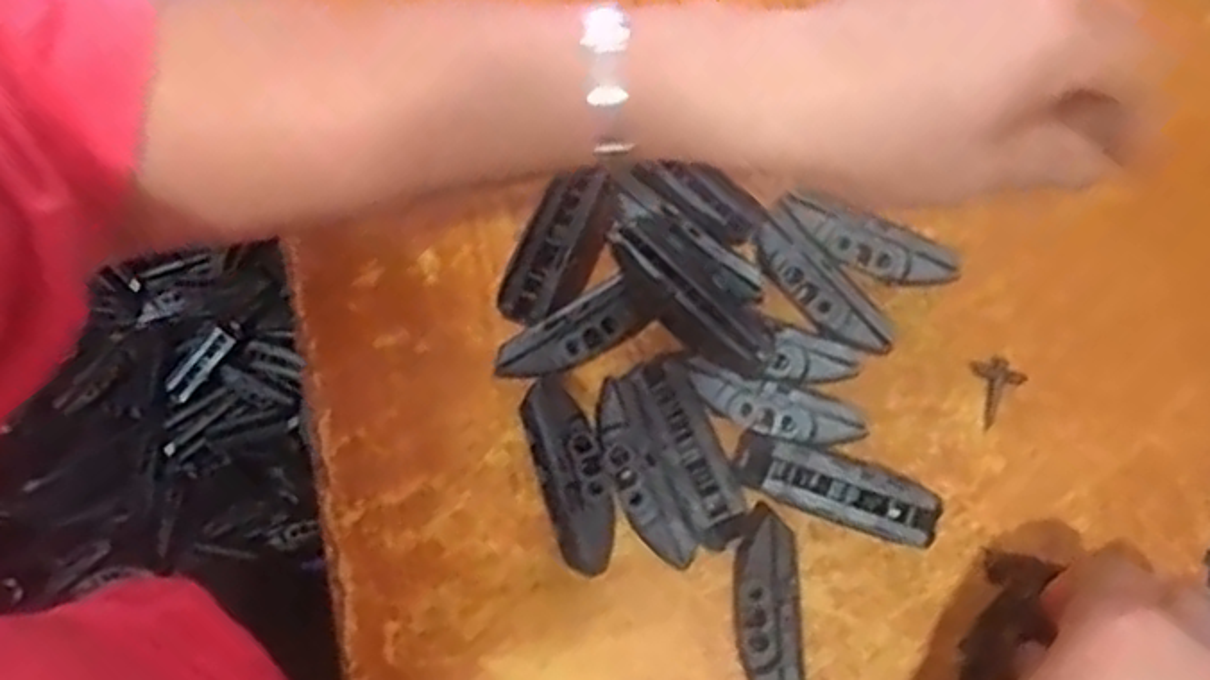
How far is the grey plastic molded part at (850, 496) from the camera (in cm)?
37.9
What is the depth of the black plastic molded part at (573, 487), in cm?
37.7
